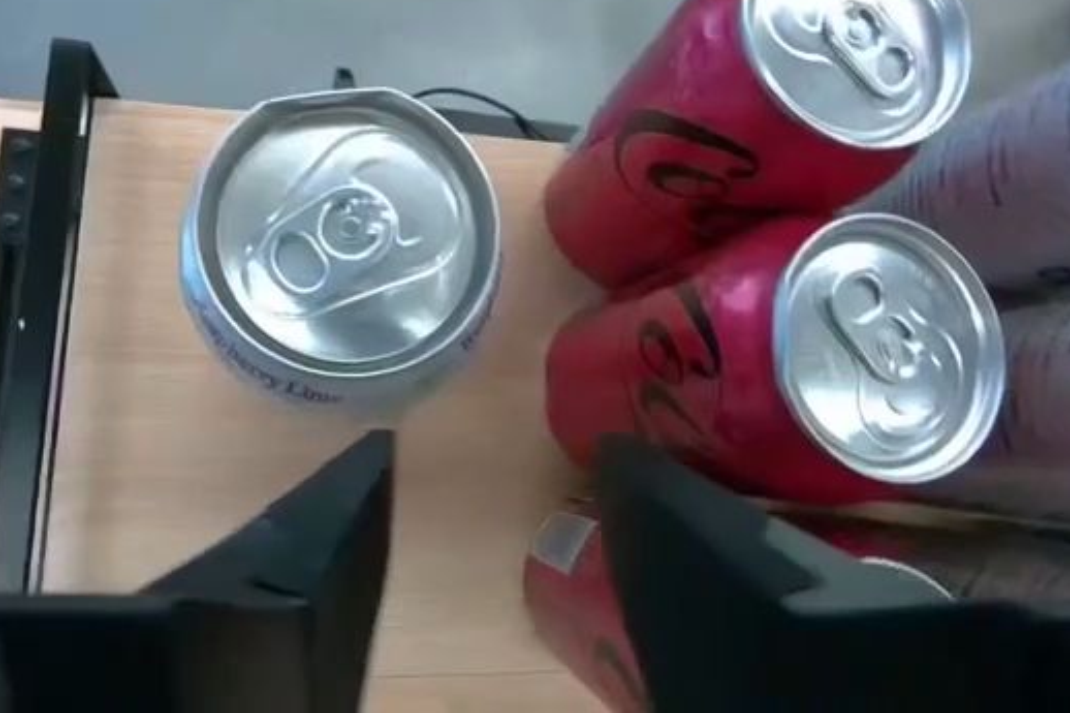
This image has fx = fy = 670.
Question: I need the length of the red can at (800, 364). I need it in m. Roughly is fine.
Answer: ~0.12 m

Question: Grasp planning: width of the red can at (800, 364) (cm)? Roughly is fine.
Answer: ~6 cm

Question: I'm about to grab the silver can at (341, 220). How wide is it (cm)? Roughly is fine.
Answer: ~6 cm

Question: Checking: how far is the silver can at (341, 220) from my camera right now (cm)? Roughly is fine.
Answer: ~13 cm

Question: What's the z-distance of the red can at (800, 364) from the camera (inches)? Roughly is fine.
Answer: ~5 in

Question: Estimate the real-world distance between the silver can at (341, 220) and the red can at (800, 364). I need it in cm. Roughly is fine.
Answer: ~9 cm

